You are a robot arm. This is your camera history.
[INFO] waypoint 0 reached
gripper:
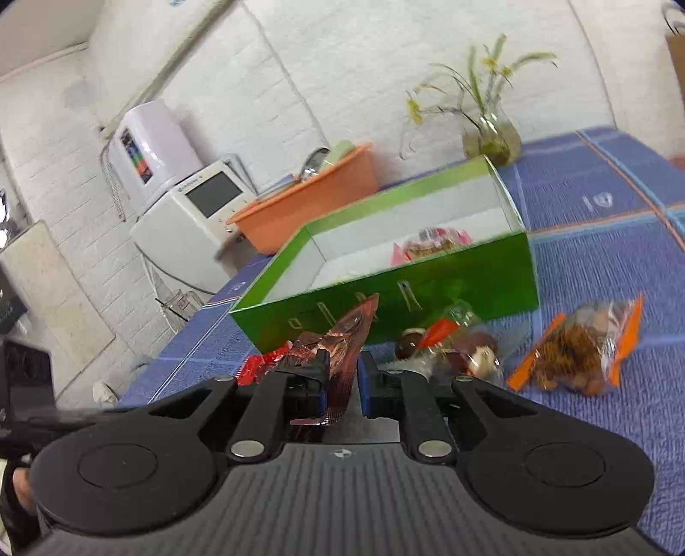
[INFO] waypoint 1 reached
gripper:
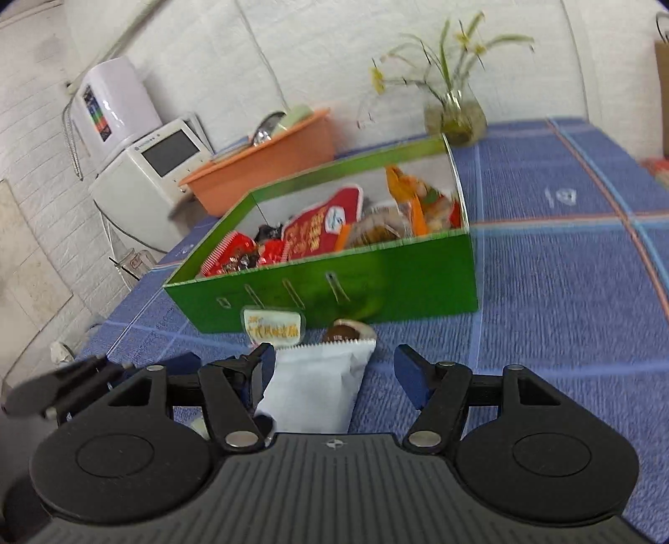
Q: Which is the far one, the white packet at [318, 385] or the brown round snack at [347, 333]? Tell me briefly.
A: That would be the brown round snack.
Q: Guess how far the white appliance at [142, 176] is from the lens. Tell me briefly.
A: Roughly 66.3 cm from the viewpoint.
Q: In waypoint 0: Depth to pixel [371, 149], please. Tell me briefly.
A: About 71.1 cm.
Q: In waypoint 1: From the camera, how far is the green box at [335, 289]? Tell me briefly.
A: Maybe 21.6 cm.
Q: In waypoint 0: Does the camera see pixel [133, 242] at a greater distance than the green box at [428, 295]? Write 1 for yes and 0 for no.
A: 1
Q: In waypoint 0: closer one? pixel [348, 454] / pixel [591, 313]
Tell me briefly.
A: pixel [348, 454]
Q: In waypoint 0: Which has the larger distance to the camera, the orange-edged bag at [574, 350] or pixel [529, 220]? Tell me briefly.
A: That would be pixel [529, 220].
